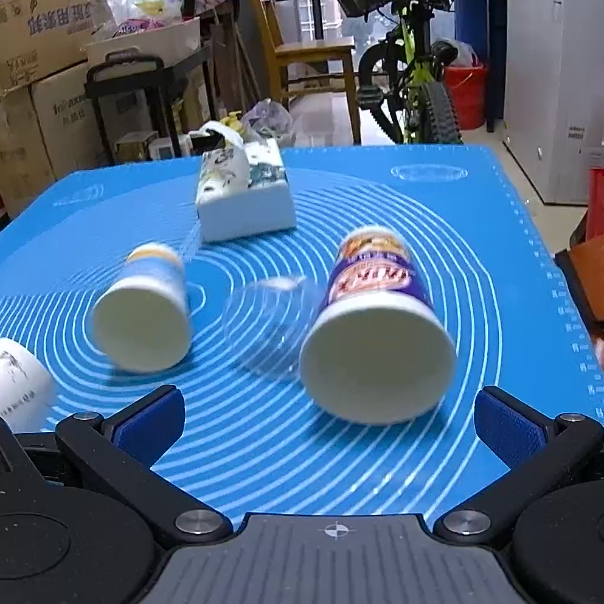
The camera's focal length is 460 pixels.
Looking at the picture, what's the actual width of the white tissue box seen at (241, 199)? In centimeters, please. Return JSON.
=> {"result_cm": 8.4}
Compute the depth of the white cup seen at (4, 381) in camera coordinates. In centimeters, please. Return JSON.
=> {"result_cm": 17.3}
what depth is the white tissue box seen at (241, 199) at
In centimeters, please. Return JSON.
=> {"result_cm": 39.1}
